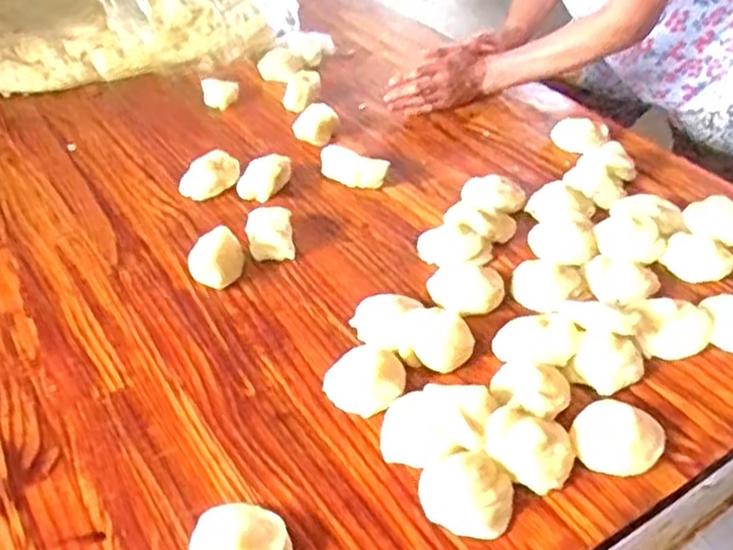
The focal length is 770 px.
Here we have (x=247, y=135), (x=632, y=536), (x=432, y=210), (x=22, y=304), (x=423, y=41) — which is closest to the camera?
(x=632, y=536)

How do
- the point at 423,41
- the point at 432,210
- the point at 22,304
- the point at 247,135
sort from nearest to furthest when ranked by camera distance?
1. the point at 22,304
2. the point at 432,210
3. the point at 247,135
4. the point at 423,41

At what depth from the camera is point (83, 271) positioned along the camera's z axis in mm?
952

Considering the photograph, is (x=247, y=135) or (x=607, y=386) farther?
(x=247, y=135)

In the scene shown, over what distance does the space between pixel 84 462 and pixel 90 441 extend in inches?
0.99

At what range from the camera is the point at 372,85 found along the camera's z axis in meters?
1.415

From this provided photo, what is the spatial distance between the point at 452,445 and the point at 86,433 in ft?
1.174

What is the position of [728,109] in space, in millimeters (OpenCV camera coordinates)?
(654, -300, 1389)

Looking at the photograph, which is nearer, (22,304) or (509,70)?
(22,304)

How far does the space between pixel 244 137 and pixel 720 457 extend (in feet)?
2.739

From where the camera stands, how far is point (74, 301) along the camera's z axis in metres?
0.911

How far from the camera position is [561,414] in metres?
0.752

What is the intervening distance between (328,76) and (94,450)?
89.3cm

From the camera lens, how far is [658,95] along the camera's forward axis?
142.0 centimetres

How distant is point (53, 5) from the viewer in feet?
4.914

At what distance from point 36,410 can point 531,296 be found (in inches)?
21.76

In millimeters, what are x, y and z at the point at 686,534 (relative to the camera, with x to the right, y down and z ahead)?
(287, 233, 691)

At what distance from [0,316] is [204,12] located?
0.821 metres

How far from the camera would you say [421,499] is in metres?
0.684

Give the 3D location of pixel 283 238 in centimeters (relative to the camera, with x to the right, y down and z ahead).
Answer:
(-10.2, -4.5, 94.4)

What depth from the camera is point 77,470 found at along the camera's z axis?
719 millimetres

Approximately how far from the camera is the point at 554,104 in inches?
50.24

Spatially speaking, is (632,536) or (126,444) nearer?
(632,536)
